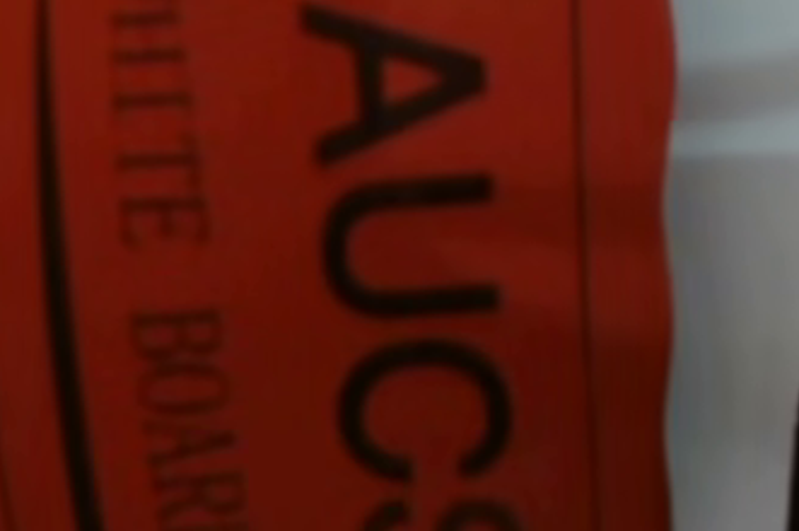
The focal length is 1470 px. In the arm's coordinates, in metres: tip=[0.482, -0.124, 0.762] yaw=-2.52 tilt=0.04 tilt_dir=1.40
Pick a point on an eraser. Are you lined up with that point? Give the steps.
Eraser: at (249, 158)
Going straight down, the gripper lands at: (285, 451)
Gap right in the image: about -0.003 m
Gap up in the image: about 0.028 m
Image right, in the arm's axes = (cos(yaw), sin(yaw)) = (cos(-2.52), sin(-2.52)) = (-0.813, -0.582)
Image up, in the arm's axes = (-sin(yaw), cos(yaw)) = (0.582, -0.813)
Move = gap right * image right + gap up * image up = -0.003 * (-0.813, -0.582) + 0.028 * (0.582, -0.813) = (0.019, -0.021) m
Target = tip + move = (0.482, -0.124) + (0.019, -0.021) = (0.501, -0.145) m
Distance to move = sqrt(0.019^2 + (-0.021)^2) = 0.028 m
Lined up (within 0.02 m)? 0.028 >= 0.02, so no
